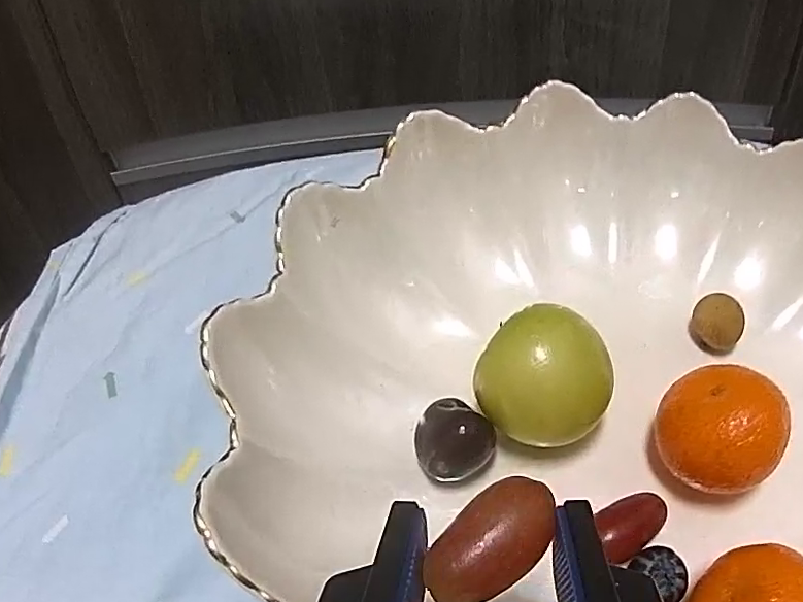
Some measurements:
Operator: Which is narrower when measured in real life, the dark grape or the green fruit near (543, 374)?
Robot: the dark grape
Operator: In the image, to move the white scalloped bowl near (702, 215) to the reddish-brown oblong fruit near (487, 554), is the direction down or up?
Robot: down
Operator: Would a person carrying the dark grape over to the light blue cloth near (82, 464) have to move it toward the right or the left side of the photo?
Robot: left
